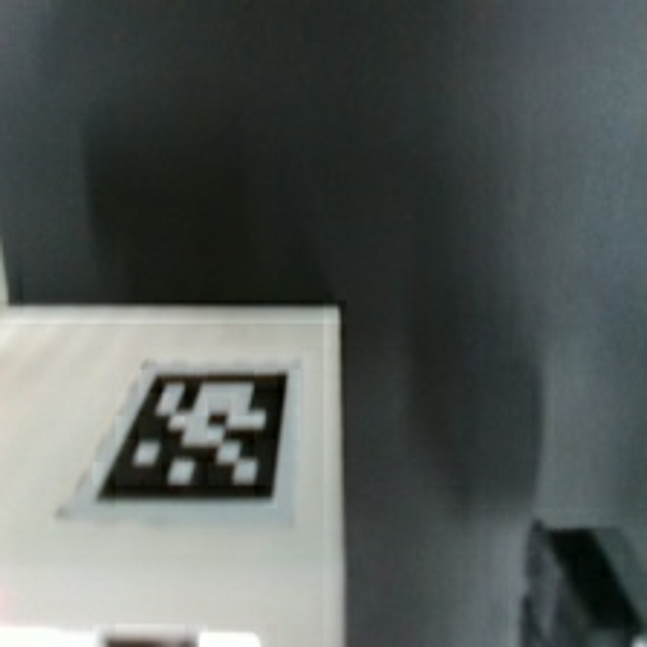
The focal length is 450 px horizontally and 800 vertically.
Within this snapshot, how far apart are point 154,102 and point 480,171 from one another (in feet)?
0.183

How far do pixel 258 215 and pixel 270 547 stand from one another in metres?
0.042

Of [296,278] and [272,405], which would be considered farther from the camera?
[296,278]

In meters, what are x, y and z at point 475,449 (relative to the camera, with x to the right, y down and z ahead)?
(0.029, 0.014, 0.089)

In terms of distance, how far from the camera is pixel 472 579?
94 mm

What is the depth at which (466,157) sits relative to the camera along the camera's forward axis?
78 millimetres

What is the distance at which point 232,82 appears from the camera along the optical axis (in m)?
0.076

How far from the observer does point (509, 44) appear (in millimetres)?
75

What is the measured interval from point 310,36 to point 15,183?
53 millimetres

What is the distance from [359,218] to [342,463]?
0.091 feet

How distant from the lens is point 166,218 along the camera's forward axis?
0.264 feet

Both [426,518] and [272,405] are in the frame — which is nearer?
[272,405]

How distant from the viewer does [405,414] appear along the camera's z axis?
0.088 metres

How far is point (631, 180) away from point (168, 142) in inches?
3.13

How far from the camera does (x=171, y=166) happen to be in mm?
79

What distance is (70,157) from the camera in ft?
0.258

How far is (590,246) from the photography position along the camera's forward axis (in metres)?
0.081

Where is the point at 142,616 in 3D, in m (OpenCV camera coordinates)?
(-0.017, 0.015, 0.042)

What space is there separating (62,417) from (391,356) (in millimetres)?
53

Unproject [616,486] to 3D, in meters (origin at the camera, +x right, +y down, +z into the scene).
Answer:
(0.057, 0.019, 0.090)
